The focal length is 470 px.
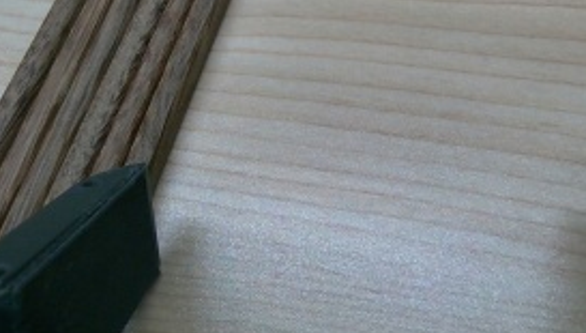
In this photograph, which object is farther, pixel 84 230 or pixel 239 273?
pixel 239 273

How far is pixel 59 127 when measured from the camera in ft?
0.36

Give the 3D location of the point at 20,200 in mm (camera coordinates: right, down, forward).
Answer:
(-57, 7, 104)

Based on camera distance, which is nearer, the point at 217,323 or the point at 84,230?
the point at 84,230

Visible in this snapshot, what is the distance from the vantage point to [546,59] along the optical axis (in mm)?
113

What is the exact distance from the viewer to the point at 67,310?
0.217 feet

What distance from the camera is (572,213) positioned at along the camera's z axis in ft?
0.32

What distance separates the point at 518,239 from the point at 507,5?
0.07 meters

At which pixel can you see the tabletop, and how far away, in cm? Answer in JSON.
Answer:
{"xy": [421, 108], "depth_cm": 11.1}

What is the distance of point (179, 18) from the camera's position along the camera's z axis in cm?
12.1

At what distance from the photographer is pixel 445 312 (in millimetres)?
91

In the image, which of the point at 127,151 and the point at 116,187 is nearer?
the point at 116,187

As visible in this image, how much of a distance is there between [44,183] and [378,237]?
73 millimetres

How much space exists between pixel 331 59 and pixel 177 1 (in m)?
0.04

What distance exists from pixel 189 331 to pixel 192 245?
17mm

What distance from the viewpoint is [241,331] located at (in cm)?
9.4

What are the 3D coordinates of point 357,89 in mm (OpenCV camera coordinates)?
(16, -19, 115)

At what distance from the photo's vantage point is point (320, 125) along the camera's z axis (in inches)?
4.39
